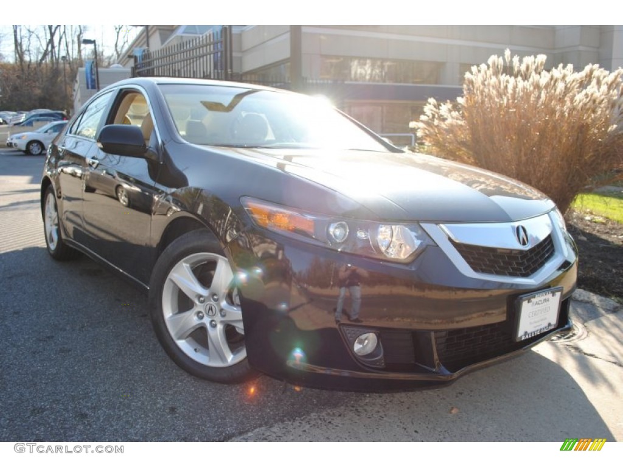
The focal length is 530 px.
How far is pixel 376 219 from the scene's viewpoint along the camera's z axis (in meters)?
2.12

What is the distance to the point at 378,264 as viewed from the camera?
207 cm

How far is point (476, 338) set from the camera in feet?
7.37

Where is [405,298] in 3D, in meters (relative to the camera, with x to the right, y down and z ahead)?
(0.37, 0.25, 2.06)

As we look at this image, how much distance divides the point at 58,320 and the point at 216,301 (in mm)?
1568

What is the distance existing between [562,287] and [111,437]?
7.04 ft

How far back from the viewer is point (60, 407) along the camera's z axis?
241 centimetres

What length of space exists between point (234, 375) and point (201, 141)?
137 centimetres

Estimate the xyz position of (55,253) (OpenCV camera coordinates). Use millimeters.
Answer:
(-2329, 185, 4809)

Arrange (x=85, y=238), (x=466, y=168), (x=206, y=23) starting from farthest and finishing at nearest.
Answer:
(x=206, y=23)
(x=85, y=238)
(x=466, y=168)

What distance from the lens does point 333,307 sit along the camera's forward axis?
6.81ft

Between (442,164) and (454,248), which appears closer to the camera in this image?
(454,248)

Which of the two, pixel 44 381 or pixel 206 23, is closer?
pixel 44 381

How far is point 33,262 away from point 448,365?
13.5 ft

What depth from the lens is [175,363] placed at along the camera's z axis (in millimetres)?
2684

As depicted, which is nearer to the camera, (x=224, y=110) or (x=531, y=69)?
(x=224, y=110)

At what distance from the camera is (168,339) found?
2.68 meters

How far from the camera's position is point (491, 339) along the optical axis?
90.0 inches

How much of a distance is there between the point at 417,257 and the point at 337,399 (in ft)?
3.07

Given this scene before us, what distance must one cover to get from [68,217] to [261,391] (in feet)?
8.17

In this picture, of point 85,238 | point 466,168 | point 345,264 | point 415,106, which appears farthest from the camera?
point 415,106

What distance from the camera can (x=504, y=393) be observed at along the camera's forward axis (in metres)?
2.70

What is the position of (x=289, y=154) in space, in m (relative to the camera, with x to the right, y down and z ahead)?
(-0.12, -0.43, 2.91)
